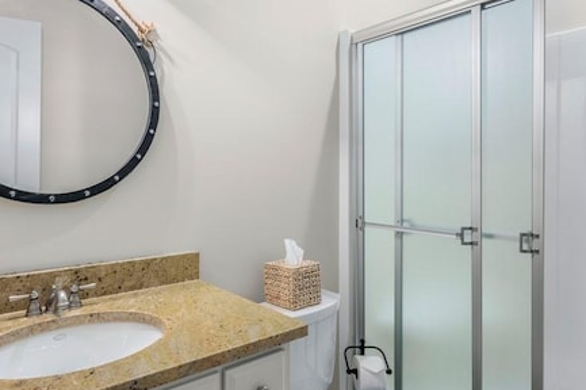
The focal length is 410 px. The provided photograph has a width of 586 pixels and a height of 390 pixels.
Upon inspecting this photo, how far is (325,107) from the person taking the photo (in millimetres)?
1834

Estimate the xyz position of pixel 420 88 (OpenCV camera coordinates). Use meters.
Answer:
(0.52, -0.45, 1.77)

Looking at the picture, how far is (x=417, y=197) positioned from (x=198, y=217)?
0.93 metres

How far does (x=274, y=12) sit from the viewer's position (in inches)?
64.2

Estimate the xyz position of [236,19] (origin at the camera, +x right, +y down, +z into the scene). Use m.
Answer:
(-0.22, -0.66, 1.51)

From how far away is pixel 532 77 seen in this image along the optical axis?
147cm

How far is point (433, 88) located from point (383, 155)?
1.12ft

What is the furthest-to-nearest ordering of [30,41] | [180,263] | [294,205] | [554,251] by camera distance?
[554,251], [294,205], [180,263], [30,41]

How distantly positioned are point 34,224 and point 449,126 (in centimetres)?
151

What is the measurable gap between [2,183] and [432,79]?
158 centimetres

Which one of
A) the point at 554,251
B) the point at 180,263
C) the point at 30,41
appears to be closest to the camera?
the point at 30,41

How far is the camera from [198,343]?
888 millimetres

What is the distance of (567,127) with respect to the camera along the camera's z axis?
2019 millimetres

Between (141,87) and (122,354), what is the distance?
2.59 feet

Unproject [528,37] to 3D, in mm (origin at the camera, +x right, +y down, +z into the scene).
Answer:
(789, -537, 1465)

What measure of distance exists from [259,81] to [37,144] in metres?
0.83

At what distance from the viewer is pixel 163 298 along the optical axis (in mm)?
1195

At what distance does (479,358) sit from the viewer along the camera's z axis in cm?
164

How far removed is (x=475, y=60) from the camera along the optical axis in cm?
157

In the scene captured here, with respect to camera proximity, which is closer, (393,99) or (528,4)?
(528,4)

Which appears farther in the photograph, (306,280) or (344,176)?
(344,176)

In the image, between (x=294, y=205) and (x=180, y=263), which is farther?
(x=294, y=205)

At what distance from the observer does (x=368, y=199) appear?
1911mm
